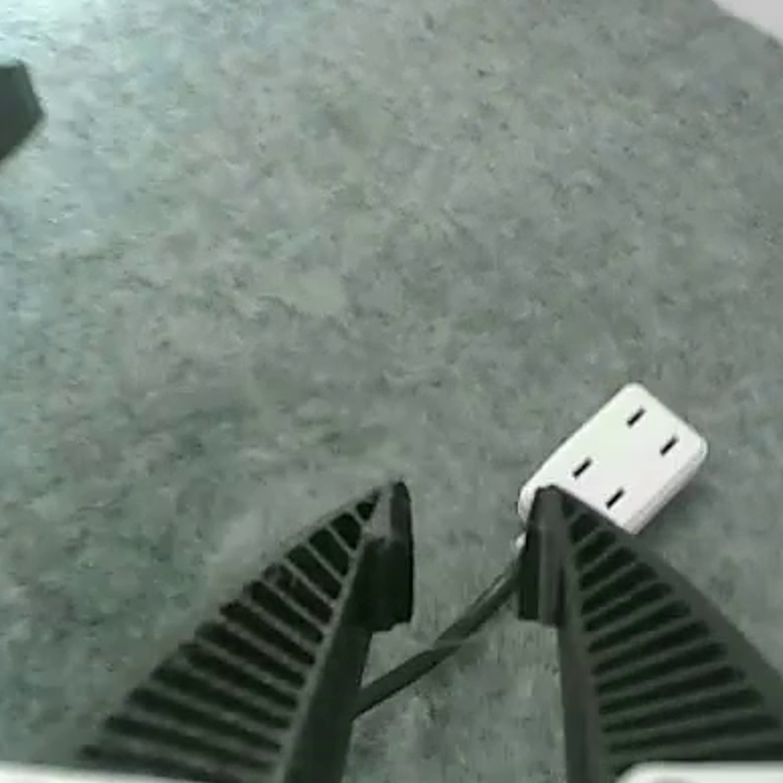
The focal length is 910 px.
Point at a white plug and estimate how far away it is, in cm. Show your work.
Pixel: (634, 456)
Edge pixels: (571, 436), (651, 516)
Size in the image = sqrt((651 - 571)**2 + (516 - 436)**2) = 113 px
Actual size ~ 3.1 cm
Depth = focal length * actual size / size in the image = 910 * 3.1 / 113 = 25.0 cm
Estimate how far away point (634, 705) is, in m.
0.09
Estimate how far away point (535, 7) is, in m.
0.40
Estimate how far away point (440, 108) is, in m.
0.36
